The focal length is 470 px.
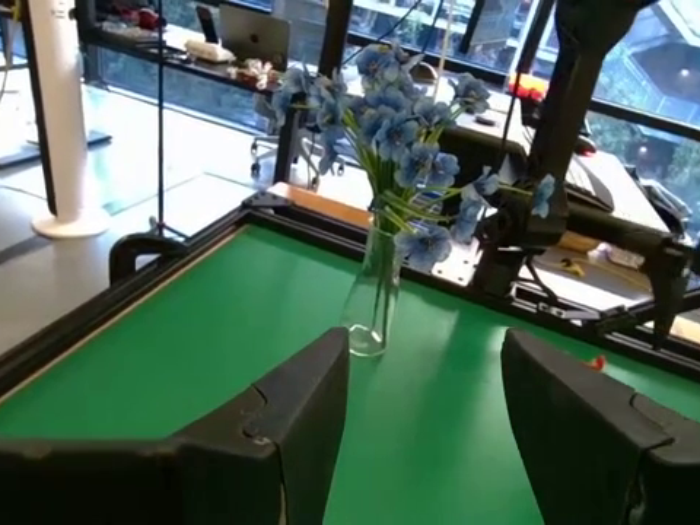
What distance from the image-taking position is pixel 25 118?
2893 mm

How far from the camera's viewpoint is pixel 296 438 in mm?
66

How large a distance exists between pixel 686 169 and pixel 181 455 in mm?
3657

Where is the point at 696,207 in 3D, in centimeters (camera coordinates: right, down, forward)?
(228.4, -36.1, 297.6)

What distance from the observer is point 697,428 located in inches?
2.36

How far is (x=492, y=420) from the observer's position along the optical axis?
448 mm

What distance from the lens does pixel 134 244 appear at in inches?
20.99

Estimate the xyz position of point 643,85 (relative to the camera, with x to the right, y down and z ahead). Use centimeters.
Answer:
(182.2, -109.9, 282.2)

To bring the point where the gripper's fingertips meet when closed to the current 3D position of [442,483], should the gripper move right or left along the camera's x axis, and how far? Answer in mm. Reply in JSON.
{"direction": "right", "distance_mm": 60}

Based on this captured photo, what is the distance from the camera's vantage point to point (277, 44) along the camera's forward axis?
207.3 centimetres

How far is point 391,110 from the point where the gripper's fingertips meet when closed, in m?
0.281

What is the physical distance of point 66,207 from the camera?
2.056m

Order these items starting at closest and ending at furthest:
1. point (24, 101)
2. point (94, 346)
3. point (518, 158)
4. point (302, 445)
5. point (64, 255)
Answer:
point (302, 445) → point (94, 346) → point (518, 158) → point (64, 255) → point (24, 101)

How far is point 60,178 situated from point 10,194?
1.400ft

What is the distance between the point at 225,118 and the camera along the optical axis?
3.478m

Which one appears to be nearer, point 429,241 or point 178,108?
point 429,241

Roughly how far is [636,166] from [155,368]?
11.056 ft

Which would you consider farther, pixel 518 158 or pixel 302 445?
pixel 518 158

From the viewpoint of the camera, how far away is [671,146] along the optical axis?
2886 mm

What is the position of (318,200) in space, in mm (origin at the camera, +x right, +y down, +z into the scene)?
(-50, -102, 782)

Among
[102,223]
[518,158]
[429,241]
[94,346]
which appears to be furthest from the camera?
[102,223]

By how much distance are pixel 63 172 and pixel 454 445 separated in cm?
207.3

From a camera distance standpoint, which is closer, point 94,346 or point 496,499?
point 496,499

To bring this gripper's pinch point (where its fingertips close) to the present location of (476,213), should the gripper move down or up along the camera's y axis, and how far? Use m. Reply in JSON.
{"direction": "up", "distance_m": 0.052}

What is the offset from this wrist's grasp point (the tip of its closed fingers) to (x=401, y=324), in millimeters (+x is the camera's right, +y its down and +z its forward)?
(46, 53, 443)

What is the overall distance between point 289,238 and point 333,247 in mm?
63

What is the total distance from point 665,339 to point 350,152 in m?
0.481
